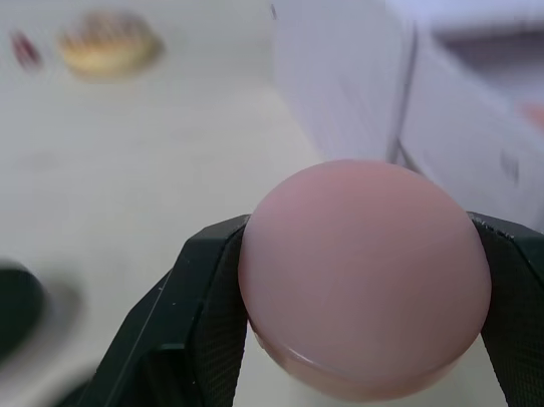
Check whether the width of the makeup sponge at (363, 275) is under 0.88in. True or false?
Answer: false
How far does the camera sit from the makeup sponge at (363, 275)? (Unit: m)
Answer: 0.08m
